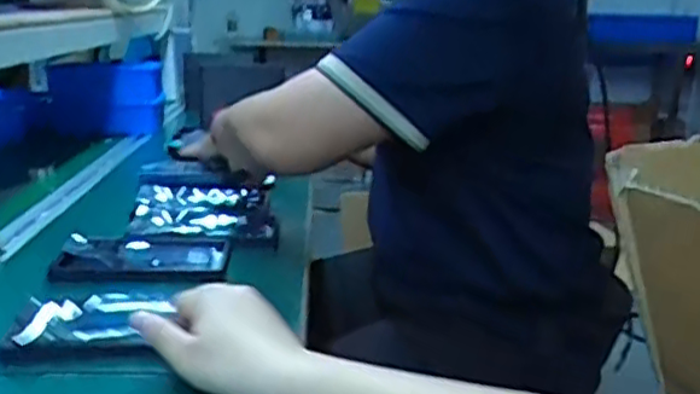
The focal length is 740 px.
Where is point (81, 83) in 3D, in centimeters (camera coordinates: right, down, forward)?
(-49.2, -20.7, 136.3)

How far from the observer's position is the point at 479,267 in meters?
0.85

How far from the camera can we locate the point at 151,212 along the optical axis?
0.86 m

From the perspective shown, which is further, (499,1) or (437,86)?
(437,86)

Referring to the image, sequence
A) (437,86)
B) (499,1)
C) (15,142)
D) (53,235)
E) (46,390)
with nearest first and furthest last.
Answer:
1. (46,390)
2. (499,1)
3. (53,235)
4. (437,86)
5. (15,142)

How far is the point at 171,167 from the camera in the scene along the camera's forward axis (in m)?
1.05

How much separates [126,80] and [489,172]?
2.531ft

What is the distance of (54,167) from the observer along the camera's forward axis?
137.4cm

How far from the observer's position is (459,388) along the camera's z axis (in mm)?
414

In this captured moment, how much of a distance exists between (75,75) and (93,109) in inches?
2.68

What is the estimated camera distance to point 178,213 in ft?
2.92

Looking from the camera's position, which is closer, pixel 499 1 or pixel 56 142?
pixel 499 1

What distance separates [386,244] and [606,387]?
14.42 inches

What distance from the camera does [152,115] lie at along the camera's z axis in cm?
140.0

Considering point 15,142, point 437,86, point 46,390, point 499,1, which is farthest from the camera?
point 15,142

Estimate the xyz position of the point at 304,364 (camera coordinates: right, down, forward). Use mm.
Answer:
(-28, 104, 461)

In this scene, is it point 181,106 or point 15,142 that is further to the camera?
point 181,106

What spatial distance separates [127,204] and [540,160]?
477 millimetres

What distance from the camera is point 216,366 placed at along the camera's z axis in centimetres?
47.0

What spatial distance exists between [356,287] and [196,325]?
56.6cm

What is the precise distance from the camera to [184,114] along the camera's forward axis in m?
1.73

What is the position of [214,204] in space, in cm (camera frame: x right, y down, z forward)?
(-16.8, 1.0, 92.3)

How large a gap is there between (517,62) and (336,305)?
0.49 meters
